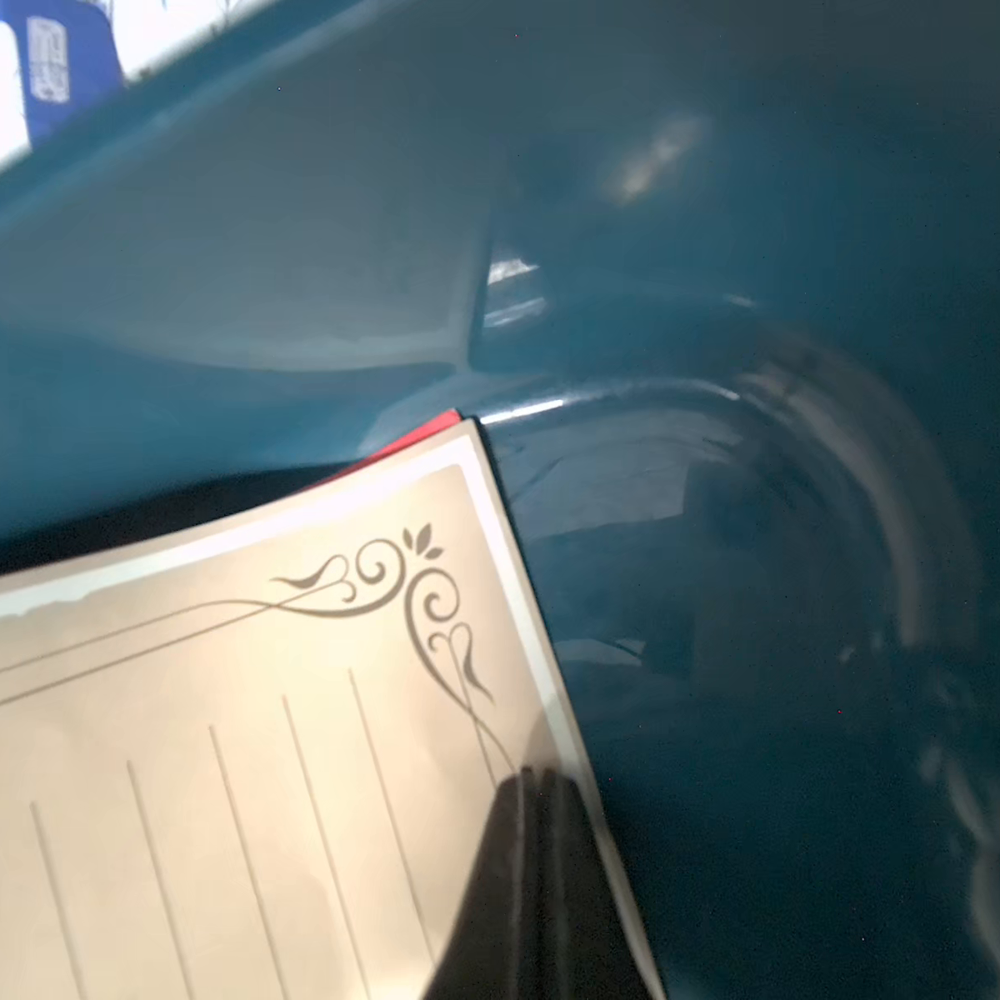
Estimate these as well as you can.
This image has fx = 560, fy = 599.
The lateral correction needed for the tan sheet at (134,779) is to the left.
